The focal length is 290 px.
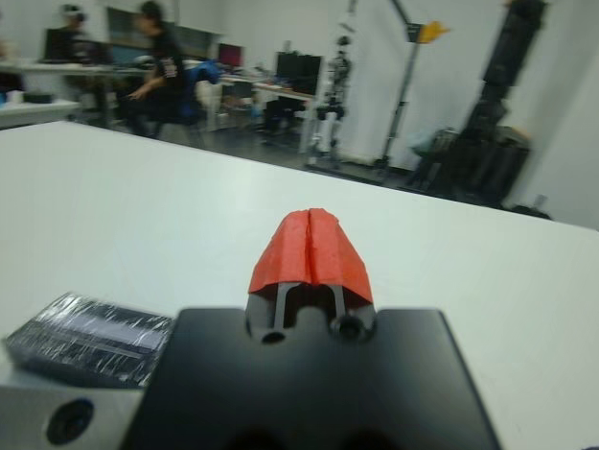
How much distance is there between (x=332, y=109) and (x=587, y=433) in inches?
108.50

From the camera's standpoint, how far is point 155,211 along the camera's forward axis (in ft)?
1.32

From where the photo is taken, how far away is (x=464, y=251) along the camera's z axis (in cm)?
42.2

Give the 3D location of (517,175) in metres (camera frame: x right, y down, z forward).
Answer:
(1.795, -0.411, 2.335)

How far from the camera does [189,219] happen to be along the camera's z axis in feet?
1.30

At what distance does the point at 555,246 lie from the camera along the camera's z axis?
1.581 feet

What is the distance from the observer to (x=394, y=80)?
110.58 inches

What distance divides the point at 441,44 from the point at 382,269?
3007 mm

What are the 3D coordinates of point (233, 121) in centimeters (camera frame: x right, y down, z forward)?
(-85.2, -133.1, 380.4)

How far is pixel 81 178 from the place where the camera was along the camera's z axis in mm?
459

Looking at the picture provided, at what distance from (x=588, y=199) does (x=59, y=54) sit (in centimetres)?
417.9

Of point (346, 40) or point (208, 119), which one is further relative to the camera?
point (208, 119)

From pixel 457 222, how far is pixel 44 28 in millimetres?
3454

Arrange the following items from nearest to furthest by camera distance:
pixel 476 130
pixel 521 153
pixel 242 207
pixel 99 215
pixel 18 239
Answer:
pixel 18 239 < pixel 99 215 < pixel 242 207 < pixel 476 130 < pixel 521 153

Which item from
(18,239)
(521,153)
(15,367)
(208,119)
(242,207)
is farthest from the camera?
(208,119)

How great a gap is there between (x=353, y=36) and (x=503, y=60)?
183.7 centimetres

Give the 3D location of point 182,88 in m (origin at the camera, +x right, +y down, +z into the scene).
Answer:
(-0.937, -1.088, 2.384)

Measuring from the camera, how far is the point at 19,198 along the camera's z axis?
0.38 metres

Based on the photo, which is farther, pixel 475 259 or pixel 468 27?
pixel 468 27

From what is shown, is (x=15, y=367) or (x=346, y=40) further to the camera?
(x=346, y=40)

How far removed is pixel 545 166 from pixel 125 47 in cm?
405.8

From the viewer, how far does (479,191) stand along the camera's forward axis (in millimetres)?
2284

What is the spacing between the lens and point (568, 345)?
0.888 feet
